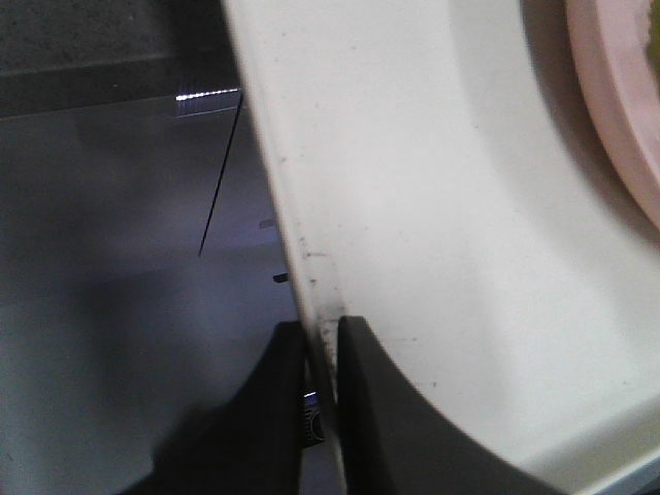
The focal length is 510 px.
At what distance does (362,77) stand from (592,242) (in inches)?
3.44

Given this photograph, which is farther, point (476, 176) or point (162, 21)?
point (162, 21)

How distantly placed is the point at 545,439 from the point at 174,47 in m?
0.214

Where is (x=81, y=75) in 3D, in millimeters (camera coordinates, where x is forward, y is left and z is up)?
(242, 111, 70)

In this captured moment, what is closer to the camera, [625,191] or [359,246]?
[359,246]

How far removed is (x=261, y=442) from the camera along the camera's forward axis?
0.068m

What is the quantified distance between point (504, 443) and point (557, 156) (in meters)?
0.086

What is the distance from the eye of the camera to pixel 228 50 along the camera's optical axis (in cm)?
25.2

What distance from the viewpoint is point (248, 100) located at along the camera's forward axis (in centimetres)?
13.0

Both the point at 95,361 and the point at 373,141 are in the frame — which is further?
the point at 95,361

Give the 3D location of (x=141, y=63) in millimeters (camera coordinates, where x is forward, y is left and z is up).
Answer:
(236, 81, 74)

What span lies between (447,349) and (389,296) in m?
0.023

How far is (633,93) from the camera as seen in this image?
0.470 feet

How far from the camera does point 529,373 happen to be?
0.147 metres

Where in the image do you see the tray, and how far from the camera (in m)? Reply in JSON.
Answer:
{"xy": [413, 206], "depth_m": 0.141}

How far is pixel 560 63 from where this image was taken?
0.517ft

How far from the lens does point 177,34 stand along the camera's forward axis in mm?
234

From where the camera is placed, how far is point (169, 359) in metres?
0.965
